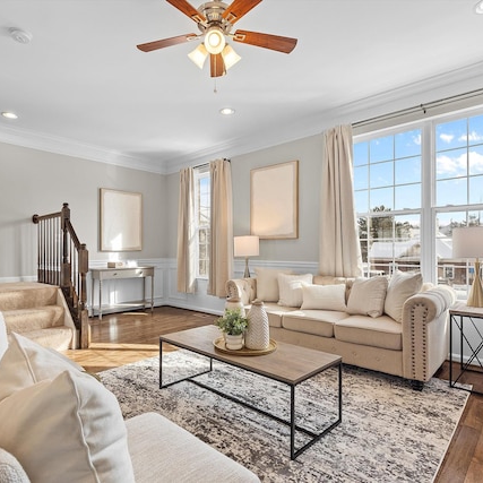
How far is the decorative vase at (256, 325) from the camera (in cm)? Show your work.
Edges: (257, 299), (257, 350)
Real span ≈ 34.7 cm
Span in the image = 350 − 299 = 51 px
Focal length ≈ 340 px
Distance = focal length × real span / span in the image = 340 × 34.7 / 51 = 231.3 cm
